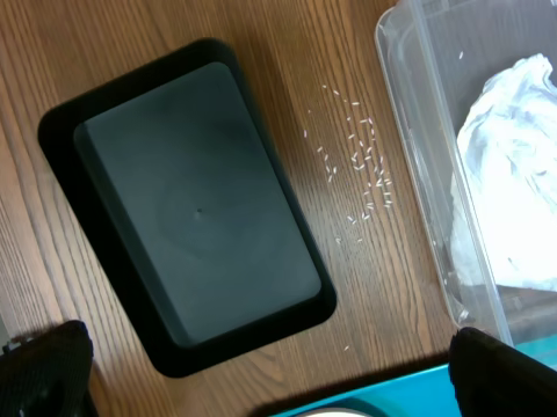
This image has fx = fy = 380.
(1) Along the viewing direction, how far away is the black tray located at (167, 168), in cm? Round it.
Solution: 37 cm
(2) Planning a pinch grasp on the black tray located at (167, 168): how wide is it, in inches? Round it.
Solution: 8 in
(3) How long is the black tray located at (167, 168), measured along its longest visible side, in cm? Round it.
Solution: 29 cm
